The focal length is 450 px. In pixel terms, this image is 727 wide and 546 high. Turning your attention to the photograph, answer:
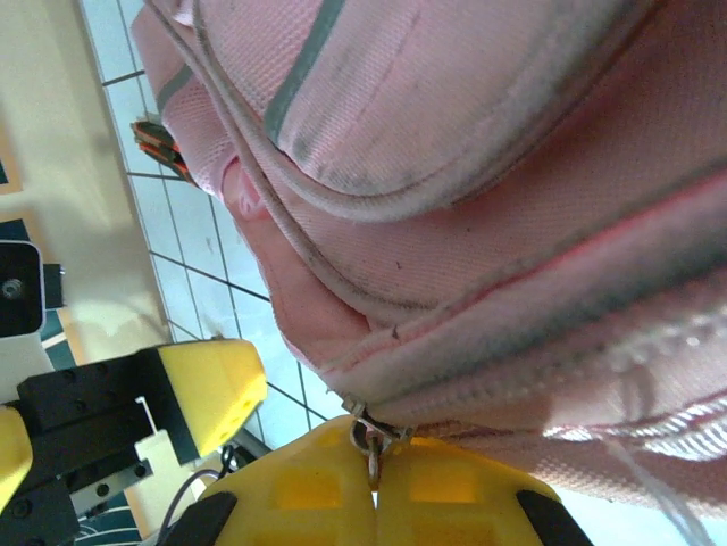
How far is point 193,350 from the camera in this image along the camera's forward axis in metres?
0.217

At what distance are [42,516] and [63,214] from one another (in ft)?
1.673

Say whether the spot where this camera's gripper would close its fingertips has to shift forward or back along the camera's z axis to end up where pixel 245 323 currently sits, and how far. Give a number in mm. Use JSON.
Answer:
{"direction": "forward", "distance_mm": 349}

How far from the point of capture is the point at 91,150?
573mm

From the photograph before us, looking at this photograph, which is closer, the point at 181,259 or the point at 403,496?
the point at 403,496

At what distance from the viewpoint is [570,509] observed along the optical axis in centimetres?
23.2

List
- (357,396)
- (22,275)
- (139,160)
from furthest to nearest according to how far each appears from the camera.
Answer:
(139,160), (22,275), (357,396)

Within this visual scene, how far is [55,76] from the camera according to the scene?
1.734 feet

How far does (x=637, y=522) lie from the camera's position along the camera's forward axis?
0.208 meters

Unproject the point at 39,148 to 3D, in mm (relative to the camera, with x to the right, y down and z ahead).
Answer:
(-391, -156, 536)

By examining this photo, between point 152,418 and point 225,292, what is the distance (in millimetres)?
235

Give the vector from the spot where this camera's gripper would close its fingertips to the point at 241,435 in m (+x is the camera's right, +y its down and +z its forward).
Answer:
(-0.154, 0.161, 0.463)

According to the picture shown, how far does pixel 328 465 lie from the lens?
71mm

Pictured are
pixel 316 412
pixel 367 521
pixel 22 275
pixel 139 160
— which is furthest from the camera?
pixel 139 160

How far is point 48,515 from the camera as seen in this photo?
0.169m

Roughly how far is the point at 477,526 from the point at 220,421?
17.7 cm

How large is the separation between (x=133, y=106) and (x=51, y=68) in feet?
0.513

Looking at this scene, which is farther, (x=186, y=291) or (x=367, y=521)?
(x=186, y=291)

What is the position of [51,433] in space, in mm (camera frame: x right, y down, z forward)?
(-132, 66, 188)

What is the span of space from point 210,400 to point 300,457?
0.506ft

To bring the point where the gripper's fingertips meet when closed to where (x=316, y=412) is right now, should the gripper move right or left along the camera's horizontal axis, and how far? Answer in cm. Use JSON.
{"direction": "left", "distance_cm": 4.4}

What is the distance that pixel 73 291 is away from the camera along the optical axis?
1.958 ft

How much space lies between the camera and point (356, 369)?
0.279 feet

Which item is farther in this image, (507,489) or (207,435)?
(207,435)

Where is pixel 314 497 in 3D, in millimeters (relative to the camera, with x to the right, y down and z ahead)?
(-8, 35, 70)

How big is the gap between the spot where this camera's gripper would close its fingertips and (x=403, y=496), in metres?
0.031

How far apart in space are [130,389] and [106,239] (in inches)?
18.35
